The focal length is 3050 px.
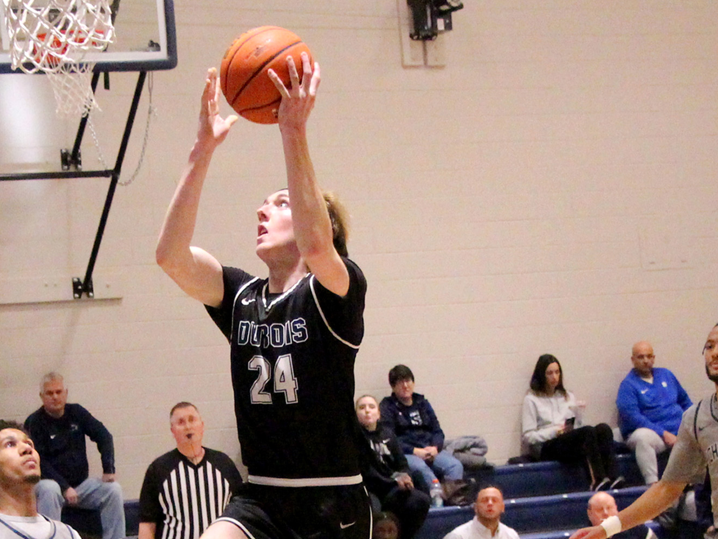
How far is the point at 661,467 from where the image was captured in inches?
977

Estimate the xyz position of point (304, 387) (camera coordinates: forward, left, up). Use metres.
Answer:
(7.99, 0.14, -0.31)

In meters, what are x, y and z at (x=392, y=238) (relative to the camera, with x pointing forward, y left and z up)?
(25.36, -0.28, 0.25)

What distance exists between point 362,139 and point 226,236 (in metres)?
1.73

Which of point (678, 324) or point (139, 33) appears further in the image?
point (678, 324)

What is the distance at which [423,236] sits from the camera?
25571mm

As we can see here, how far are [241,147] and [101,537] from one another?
3.94m

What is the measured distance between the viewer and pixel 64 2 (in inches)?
681

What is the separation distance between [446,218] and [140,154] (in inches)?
128

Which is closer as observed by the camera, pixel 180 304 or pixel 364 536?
pixel 364 536

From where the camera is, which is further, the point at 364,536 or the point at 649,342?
the point at 649,342

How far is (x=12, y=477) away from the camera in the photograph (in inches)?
363

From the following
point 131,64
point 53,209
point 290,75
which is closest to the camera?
point 290,75

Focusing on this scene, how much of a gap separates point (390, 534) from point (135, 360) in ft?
15.7

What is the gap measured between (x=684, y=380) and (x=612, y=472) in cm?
296

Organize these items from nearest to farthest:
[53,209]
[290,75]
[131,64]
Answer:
[290,75] < [131,64] < [53,209]

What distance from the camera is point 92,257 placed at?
23.0m

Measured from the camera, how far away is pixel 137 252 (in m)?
23.7

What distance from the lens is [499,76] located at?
26.3 meters

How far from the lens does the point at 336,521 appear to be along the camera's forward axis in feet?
26.5

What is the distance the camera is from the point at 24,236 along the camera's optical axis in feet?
75.7

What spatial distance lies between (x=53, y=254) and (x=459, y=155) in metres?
4.20

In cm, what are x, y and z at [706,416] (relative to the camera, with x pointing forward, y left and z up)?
(1162, -133, -56)
